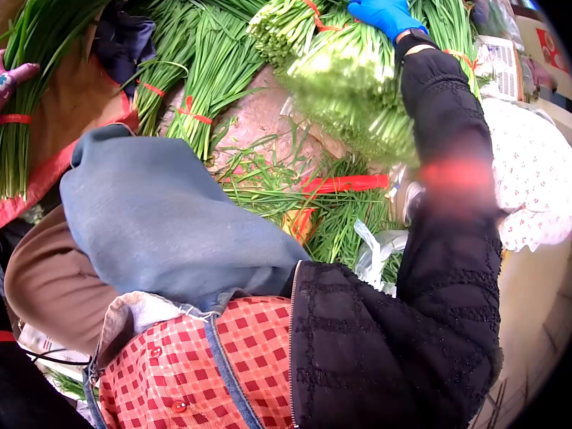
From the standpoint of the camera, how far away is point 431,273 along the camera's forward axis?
12.7 cm

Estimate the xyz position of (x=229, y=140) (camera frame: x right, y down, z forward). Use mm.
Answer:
(-137, -184, 510)

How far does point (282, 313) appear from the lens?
0.556 feet

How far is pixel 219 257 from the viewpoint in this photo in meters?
0.18

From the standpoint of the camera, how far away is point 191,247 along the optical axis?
0.17 m

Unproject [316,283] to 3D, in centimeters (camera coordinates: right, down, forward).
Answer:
(2.6, 5.6, 17.4)

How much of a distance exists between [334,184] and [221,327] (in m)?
0.57

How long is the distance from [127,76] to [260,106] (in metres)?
0.33

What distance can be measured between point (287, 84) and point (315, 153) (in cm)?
22.3

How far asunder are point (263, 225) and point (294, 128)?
1.320ft

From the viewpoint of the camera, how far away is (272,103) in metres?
0.51

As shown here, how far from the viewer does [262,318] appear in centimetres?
16.8

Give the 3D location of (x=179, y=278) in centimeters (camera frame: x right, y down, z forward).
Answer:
(-9.4, 5.9, 17.5)

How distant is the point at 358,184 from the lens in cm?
70.4

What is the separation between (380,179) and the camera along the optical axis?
73.4cm

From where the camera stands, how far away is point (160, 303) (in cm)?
15.0

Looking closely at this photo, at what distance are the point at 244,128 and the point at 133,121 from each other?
11.18 inches
